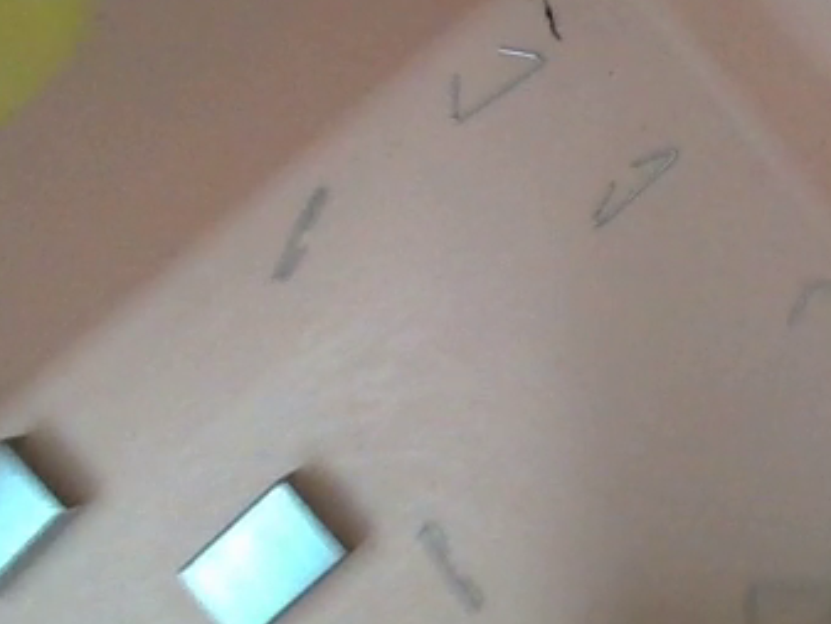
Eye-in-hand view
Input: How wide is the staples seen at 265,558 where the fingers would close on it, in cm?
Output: 1.2 cm
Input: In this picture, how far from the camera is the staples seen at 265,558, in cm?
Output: 11.8 cm
